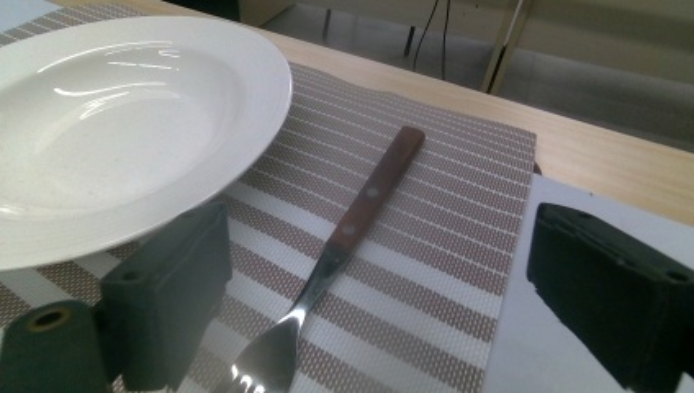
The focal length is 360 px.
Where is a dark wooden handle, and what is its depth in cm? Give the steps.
Position in the image: (392, 167)
Opposite edges: (365, 182), (387, 196)
Apparent size = √((387 − 365)² + (196 − 182)²) = 26 px
Physical size ≈ 1.4 cm
Distance = focal length × physical size / apparent size = 360 × 1.4 / 26 = 19.4 cm
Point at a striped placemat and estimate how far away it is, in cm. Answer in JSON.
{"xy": [401, 323], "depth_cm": 15.0}
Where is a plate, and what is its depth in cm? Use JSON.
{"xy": [146, 100], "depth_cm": 24.3}
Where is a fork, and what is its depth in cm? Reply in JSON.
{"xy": [264, 367], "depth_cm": 13.8}
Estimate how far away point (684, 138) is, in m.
1.214
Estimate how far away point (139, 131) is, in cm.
22.2
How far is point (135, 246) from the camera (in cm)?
17.3
